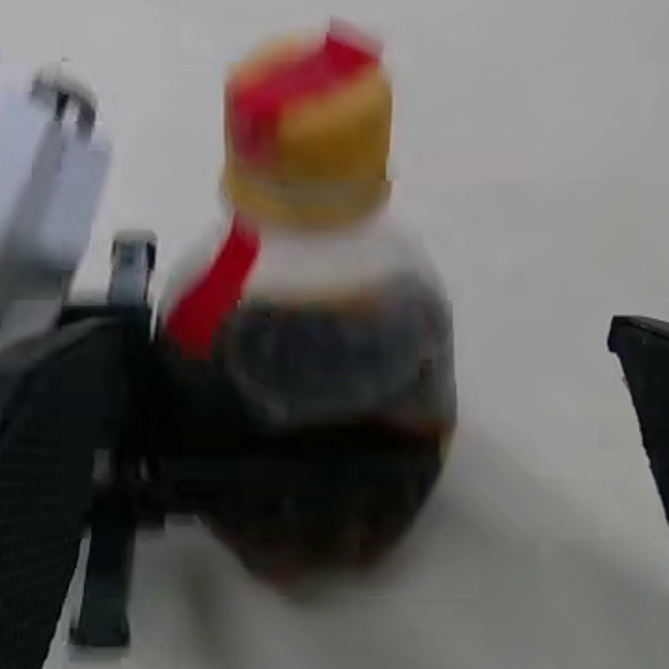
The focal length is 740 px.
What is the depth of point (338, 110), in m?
0.11
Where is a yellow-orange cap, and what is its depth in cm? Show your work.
Location: (308, 122)
Edge pixels: (225, 124), (391, 128)
Span in pixels = √((391 - 225)² + (128 - 124)²) = 166 px
True span ≈ 2.7 cm
Distance from the camera = focal length × true span / span in pixels = 740 × 2.7 / 166 = 12.0 cm
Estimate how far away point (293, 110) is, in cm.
11.2
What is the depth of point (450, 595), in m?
0.22
